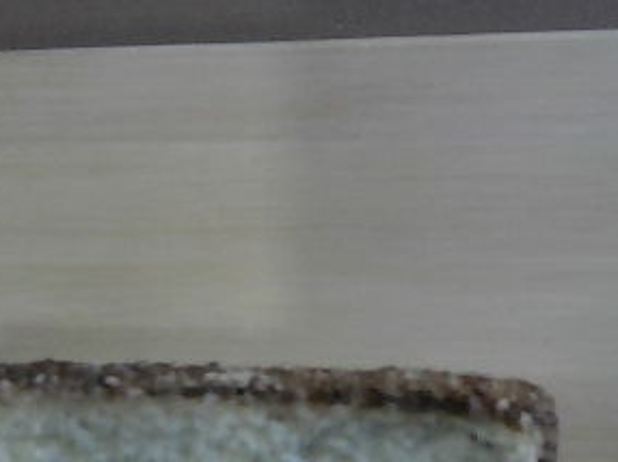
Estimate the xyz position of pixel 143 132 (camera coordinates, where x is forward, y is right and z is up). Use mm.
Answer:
(171, -27, 16)

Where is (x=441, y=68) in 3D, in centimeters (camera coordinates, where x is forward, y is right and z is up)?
(16.1, 2.1, 2.6)

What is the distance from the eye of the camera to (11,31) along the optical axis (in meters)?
0.19

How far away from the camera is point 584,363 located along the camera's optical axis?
0.501ft

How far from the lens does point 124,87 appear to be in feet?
0.56

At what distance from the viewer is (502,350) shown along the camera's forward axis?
0.16 m

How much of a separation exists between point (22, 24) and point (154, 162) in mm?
41

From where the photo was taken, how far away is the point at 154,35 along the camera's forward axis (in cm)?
18.4

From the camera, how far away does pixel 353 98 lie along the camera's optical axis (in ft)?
0.54

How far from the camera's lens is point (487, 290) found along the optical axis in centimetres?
15.7

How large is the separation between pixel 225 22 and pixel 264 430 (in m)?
0.07

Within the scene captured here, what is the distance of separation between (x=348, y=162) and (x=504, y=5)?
3.9cm

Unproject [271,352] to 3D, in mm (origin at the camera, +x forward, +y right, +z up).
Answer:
(165, -6, -20)

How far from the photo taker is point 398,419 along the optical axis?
0.15 m

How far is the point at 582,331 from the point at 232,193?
0.06 m

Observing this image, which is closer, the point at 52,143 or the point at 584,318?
the point at 584,318

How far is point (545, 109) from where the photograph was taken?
0.513 feet

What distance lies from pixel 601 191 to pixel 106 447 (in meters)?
0.09

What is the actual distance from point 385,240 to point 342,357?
2.0 centimetres
